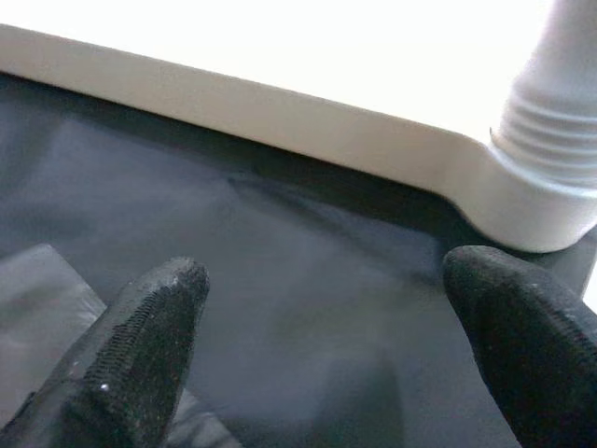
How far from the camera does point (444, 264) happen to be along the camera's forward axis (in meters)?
0.100

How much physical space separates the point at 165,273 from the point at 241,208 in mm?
90

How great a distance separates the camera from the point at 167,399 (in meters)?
0.073

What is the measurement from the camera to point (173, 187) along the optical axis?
7.14 inches

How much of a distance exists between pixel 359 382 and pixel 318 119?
10.1 cm

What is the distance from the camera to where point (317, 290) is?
143 millimetres

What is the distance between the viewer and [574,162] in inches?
4.42

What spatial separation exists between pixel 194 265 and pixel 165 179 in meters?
0.103

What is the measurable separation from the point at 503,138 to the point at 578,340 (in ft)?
0.265

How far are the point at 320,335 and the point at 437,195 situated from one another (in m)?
0.085

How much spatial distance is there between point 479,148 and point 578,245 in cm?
5.8

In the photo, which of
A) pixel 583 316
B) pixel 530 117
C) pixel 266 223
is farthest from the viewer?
pixel 266 223

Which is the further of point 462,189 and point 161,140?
point 161,140

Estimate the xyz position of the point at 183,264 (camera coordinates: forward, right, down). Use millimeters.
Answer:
(92, -29, 10)

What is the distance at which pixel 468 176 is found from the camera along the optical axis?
0.456 feet

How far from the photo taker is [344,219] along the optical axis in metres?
0.167

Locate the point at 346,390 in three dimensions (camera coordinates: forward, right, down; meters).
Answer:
(0.119, 0.014, 0.052)

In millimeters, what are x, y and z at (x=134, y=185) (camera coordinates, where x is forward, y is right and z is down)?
(183, -81, -18)

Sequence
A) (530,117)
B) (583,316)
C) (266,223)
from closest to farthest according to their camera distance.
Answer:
(583,316) < (530,117) < (266,223)

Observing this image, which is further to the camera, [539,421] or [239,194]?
[239,194]

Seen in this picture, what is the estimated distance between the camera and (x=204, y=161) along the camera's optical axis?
19.3cm

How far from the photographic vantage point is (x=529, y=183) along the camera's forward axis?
0.392ft

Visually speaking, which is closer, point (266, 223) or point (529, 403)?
point (529, 403)
